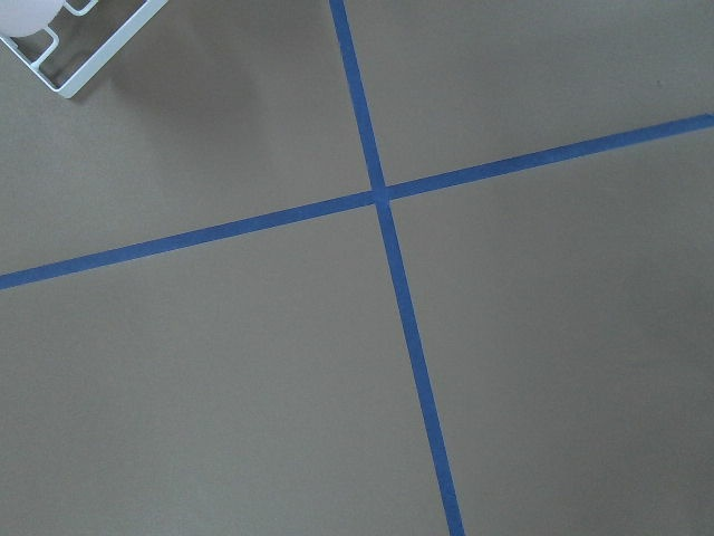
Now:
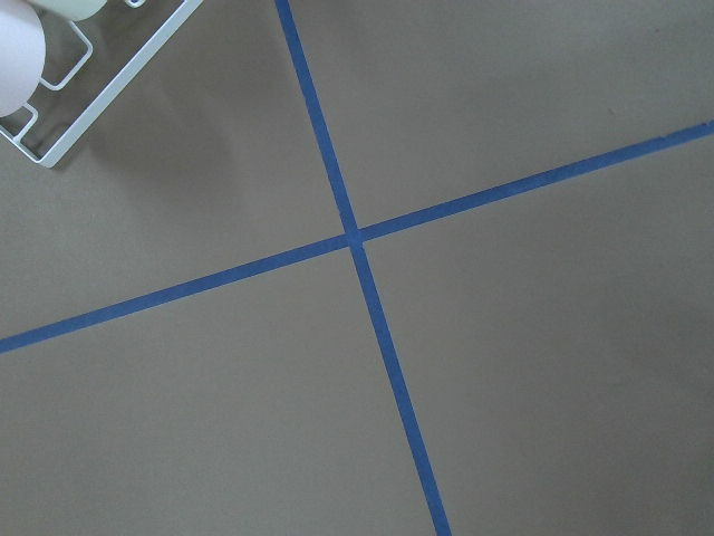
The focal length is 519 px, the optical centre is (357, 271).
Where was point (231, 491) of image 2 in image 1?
[238, 443]
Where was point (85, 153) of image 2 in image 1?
[105, 86]
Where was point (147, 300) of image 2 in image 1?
[163, 244]
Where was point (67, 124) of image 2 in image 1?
[88, 53]
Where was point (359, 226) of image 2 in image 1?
[387, 183]
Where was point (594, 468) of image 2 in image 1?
[605, 447]
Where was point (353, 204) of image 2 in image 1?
[382, 161]
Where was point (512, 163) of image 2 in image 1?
[552, 130]
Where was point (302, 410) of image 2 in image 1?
[315, 367]
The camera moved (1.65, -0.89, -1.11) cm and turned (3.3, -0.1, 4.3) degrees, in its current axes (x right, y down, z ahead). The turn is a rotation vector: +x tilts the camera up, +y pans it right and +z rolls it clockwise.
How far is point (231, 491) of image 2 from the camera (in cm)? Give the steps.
Same point in image 1: (238, 443)
Lens distortion: small
Without the rotation = (238, 443) rotated by (-3.3, 0.1, -4.3) degrees = (251, 485)
Shift in x = 251 − 231 = 20 px
Pixels from centre = 251 − 357 = -106 px
Depth = (focal length × move right − pixels from centre × move ahead) ÷ shift = (519 × 1.65 − (-106) × (-1.11)) ÷ 20 = (856.35 − 117.66) ÷ 20 = 738.69 ÷ 20 = 36.9 cm
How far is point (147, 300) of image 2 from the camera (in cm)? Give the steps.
Same point in image 1: (163, 244)
Lens distortion: small
Without the rotation = (163, 244) rotated by (-3.3, 0.1, -4.3) degrees = (164, 288)
Shift in x = 164 − 147 = 17 px
Pixels from centre = 164 − 357 = -193 px
Depth = (focal length × move right − pixels from centre × move ahead) ÷ shift = (519 × 1.65 − (-193) × (-1.11)) ÷ 17 = (856.35 − 214.23) ÷ 17 = 642.12 ÷ 17 = 37.8 cm
